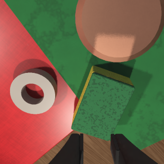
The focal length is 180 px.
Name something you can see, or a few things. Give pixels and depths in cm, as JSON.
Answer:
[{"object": "sponge", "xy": [102, 103], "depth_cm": 23.4}, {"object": "can", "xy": [119, 27], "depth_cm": 10.7}]

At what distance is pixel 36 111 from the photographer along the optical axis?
0.263 m

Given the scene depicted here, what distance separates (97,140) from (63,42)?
107.1 cm

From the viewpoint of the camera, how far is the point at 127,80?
24.2 cm

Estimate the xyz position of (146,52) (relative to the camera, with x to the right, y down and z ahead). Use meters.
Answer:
(0.086, -0.039, 0.244)

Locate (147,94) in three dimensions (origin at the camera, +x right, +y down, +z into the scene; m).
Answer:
(0.094, 0.017, 0.266)

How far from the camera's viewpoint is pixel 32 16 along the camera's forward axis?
235 mm

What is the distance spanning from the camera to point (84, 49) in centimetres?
24.7

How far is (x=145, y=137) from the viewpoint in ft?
0.960

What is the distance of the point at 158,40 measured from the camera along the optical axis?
9.38 inches

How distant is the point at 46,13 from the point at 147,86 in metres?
0.169

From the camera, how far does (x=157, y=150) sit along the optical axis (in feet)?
4.004

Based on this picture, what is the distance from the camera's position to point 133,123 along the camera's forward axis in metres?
0.285

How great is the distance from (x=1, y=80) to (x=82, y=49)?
0.419 ft
